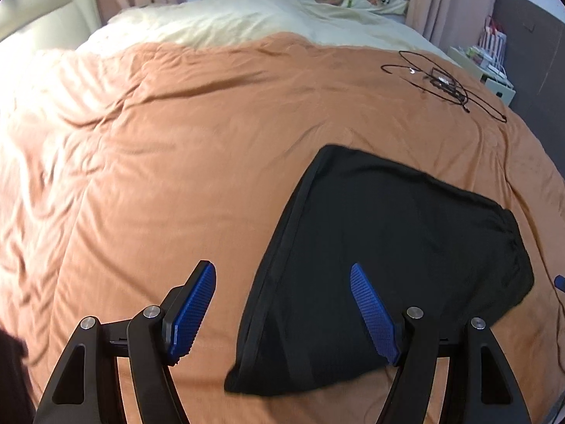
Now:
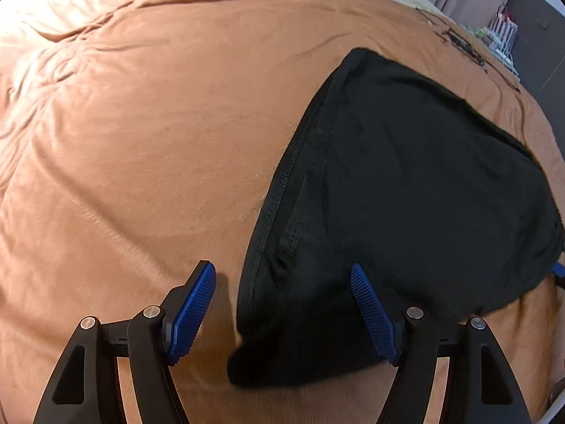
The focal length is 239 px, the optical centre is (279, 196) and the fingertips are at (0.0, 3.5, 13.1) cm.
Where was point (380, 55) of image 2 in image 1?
[347, 145]
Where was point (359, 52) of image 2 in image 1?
[326, 150]
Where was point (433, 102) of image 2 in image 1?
[395, 183]
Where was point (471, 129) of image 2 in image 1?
[433, 200]
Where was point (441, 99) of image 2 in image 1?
[404, 178]
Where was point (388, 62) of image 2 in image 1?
[354, 152]
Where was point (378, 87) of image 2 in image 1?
[342, 181]
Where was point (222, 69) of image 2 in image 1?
[219, 179]
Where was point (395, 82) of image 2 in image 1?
[359, 172]
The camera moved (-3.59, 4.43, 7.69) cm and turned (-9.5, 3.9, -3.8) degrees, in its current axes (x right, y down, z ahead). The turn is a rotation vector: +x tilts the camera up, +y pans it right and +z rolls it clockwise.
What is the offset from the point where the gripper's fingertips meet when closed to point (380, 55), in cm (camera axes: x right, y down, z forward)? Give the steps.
Same point in image 1: (347, 145)
Lens distortion: too large to triangulate
Depth ≈ 21.2 cm
Right of the camera ≈ 11.2 cm
Down from the camera ≈ -15.6 cm
Offset = (right, down, depth) − fingertips = (11.2, -15.6, 21.2) − (0.0, 3.5, 13.1) = (11.2, -19.1, 8.1) cm
Is that point where the fingertips would close? no
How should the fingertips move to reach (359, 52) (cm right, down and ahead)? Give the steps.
Same point in image 1: (326, 150)
Lens distortion: too large to triangulate
Depth ≈ 20.5 cm
Right of the camera ≈ 8.4 cm
Down from the camera ≈ -15.1 cm
Offset = (right, down, depth) − fingertips = (8.4, -15.1, 20.5) − (0.0, 3.5, 13.1) = (8.4, -18.6, 7.4) cm
Is that point where the fingertips would close? no
